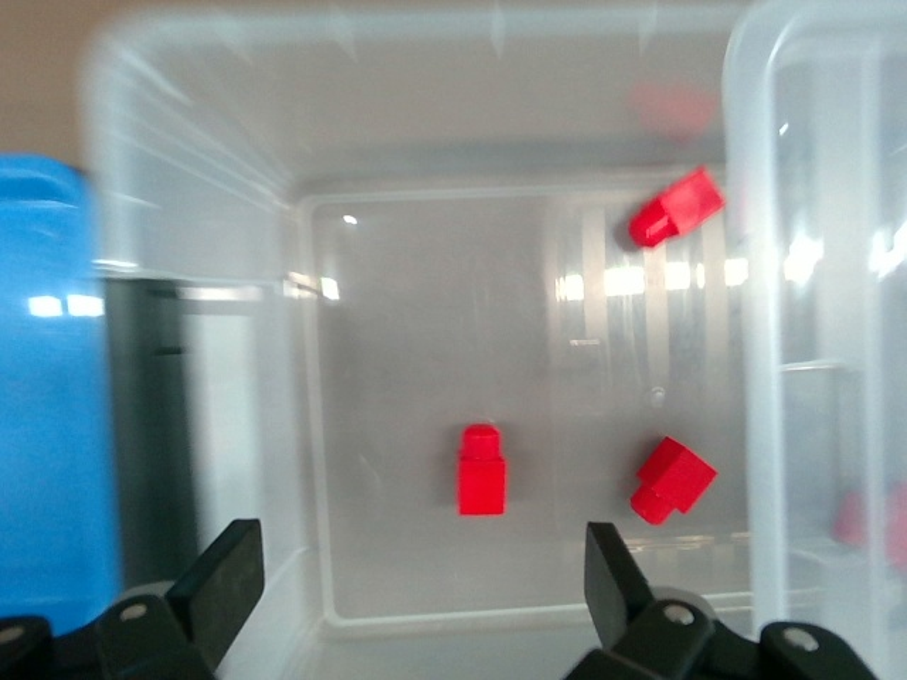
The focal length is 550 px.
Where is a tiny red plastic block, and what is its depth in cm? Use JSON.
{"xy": [690, 199], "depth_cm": 35.2}
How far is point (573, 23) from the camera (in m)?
0.22
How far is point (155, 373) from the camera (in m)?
0.21
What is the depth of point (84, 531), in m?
0.39
